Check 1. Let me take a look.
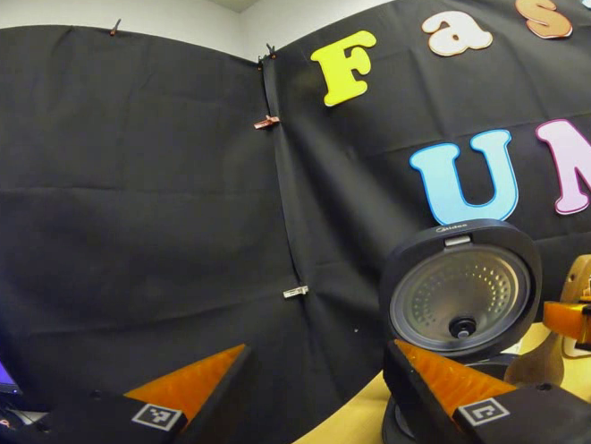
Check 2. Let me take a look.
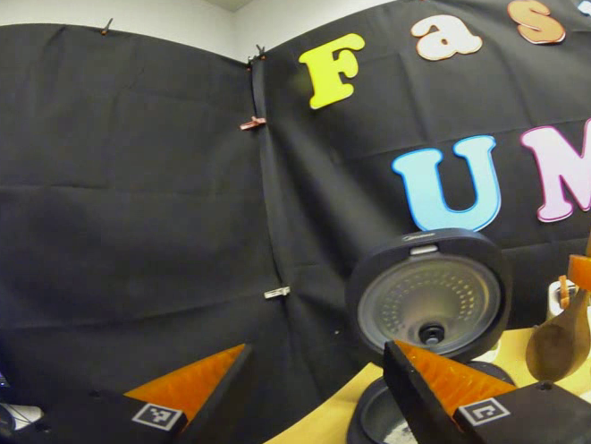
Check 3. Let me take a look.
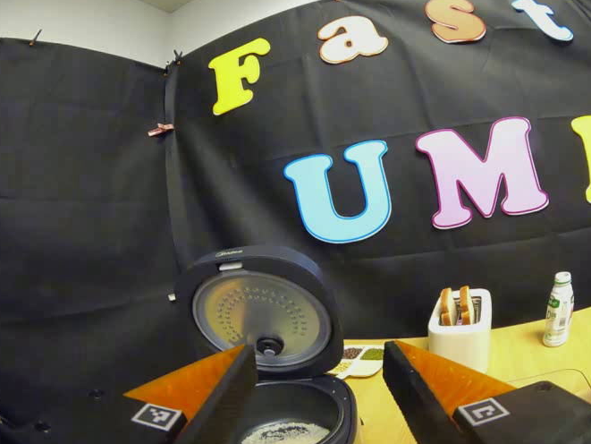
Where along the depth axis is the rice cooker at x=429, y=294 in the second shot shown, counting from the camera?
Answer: 0.364 m
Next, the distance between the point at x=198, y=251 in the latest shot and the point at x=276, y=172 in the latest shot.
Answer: 0.474 m
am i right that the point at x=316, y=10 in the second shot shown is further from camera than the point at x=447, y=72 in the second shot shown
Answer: yes
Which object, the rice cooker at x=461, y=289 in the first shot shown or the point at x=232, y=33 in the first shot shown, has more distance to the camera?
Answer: the point at x=232, y=33 in the first shot shown
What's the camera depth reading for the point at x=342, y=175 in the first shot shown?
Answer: 0.988 m
